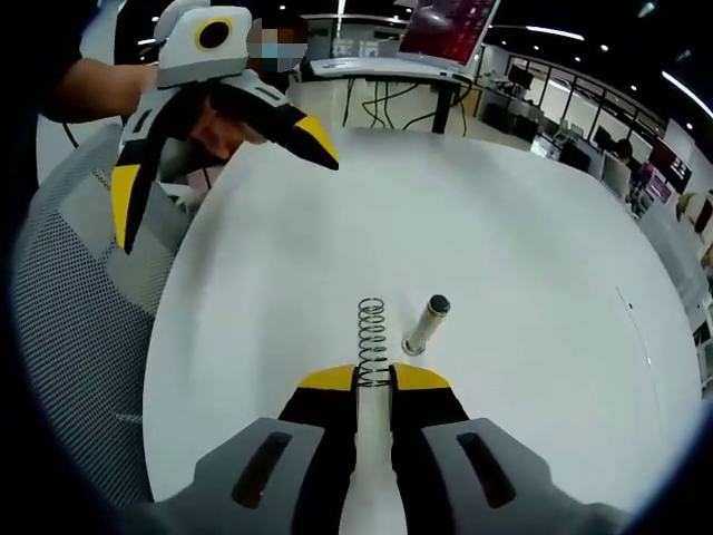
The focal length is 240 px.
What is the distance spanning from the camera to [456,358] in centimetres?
15.2

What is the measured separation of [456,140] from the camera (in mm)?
452

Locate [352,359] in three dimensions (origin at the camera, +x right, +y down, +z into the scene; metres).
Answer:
(-0.008, 0.064, 0.149)

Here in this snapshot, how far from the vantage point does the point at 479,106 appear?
3413 mm

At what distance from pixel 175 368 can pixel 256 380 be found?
7.3 centimetres

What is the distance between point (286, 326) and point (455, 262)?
15.7cm

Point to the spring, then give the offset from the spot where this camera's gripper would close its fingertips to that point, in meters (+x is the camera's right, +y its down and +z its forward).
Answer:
[370,332], offset (0.000, -0.013, 0.037)

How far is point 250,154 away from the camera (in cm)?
34.5

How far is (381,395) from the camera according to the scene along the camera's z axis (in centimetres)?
13.4

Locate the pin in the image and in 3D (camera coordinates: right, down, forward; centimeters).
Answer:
[426, 326], at (3.4, 3.5, 12.6)

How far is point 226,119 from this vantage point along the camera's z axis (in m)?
0.156

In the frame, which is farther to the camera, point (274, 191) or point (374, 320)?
point (274, 191)

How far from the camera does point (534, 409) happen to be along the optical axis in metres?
0.121

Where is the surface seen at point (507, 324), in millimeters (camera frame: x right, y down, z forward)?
(120, 52, 170)

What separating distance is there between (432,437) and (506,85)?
17.663 feet

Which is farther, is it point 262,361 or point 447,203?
point 447,203

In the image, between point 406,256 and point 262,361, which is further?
point 406,256

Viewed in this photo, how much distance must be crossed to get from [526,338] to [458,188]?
0.220 m

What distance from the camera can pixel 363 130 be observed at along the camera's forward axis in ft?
1.412
